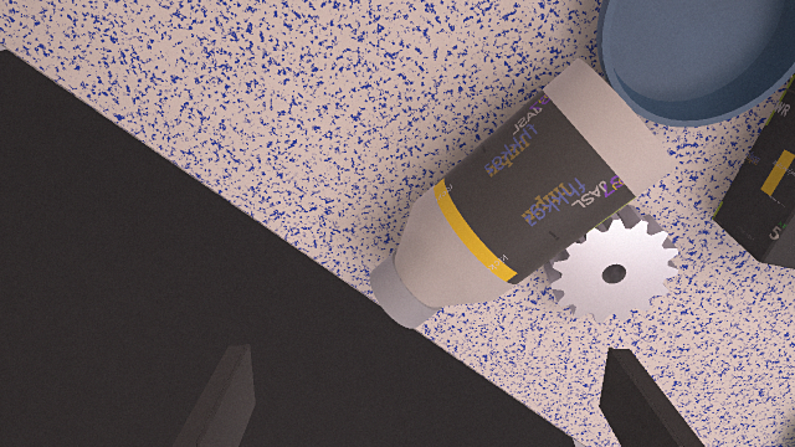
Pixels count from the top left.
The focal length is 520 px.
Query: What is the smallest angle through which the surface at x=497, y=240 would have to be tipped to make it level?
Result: 12°.
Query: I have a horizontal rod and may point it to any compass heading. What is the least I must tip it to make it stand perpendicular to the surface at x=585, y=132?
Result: 56°.
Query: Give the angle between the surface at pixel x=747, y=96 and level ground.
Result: 83°.
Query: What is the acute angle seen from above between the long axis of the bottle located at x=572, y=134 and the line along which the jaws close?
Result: 46°.
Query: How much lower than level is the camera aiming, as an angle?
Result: 61°.
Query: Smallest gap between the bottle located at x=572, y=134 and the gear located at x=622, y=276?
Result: 1.2 cm.
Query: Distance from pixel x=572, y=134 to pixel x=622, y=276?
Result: 9.0 cm.
